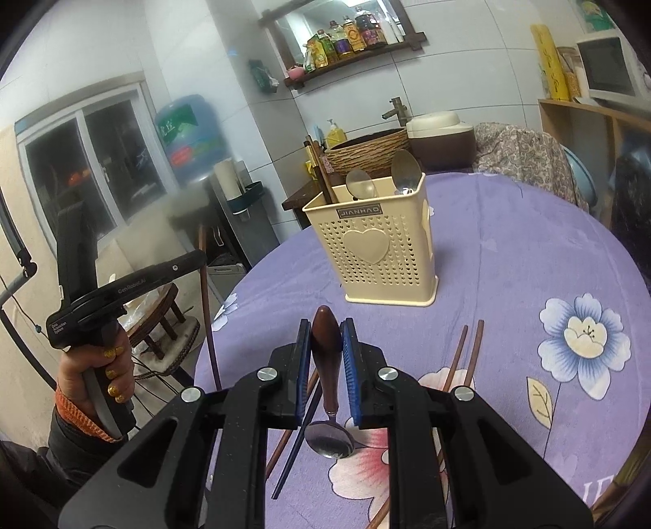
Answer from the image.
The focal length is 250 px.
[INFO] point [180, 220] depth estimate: 108cm
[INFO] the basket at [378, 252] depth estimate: 29cm
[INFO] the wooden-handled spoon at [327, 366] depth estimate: 11cm
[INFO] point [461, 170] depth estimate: 70cm
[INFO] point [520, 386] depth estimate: 16cm
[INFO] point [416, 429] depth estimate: 5cm
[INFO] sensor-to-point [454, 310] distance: 28cm
